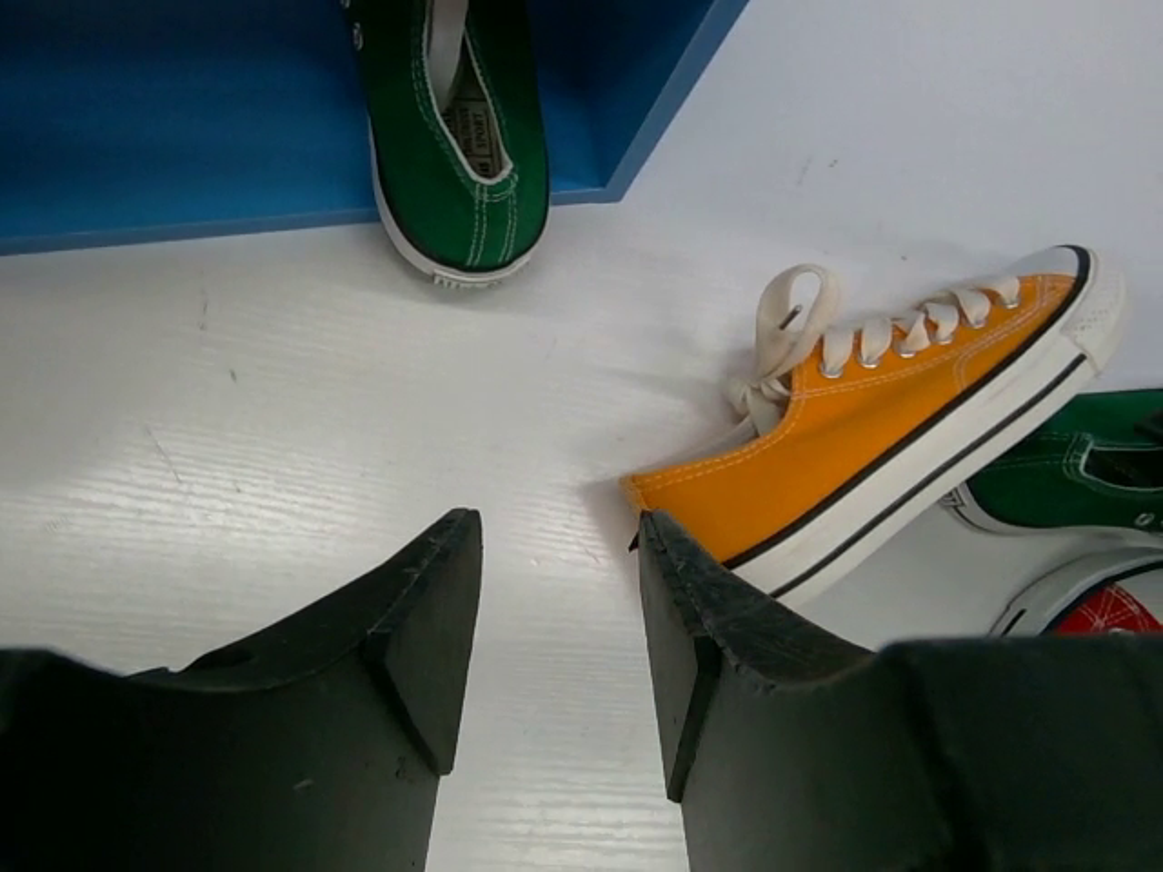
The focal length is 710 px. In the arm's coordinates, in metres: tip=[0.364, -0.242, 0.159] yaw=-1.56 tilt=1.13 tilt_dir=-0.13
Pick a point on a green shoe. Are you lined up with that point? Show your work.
Green shoe: at (462, 171)
Spot straight below the gripper: (473, 564)
Error right in the picture ≈ -0.018 m
Error up in the picture ≈ 0.117 m
Picture right, in the arm's axes = (cos(yaw), sin(yaw)) = (cos(-1.56), sin(-1.56)) = (0.011, -1.000)
Picture up, in the arm's axes = (-sin(yaw), cos(yaw)) = (1.000, 0.011)
Move = error right · picture right + error up · picture up = -0.018 · (0.011, -1.000) + 0.117 · (1.000, 0.011) = (0.117, 0.019) m
Target = tip + move = (0.364, -0.242) + (0.117, 0.019) = (0.481, -0.223) m
Distance to move = √(0.117² + 0.019²) = 0.119 m
Lined up (within 0.02 m)? 0.119 ≥ 0.02, so no
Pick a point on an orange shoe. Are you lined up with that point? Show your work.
Orange shoe: at (874, 416)
Spot straight below the gripper: (473, 564)
Error right in the picture ≈ 0.143 m
Error up in the picture ≈ 0.052 m
Picture right, in the arm's axes = (cos(yaw), sin(yaw)) = (cos(-1.56), sin(-1.56)) = (0.011, -1.000)
Picture up, in the arm's axes = (-sin(yaw), cos(yaw)) = (1.000, 0.011)
Move = error right · picture right + error up · picture up = 0.143 · (0.011, -1.000) + 0.052 · (1.000, 0.011) = (0.054, -0.142) m
Target = tip + move = (0.364, -0.242) + (0.054, -0.142) = (0.418, -0.384) m
Distance to move = √(0.054² + (-0.142)²) = 0.152 m
Lined up (within 0.02 m)? 0.152 ≥ 0.02, so no
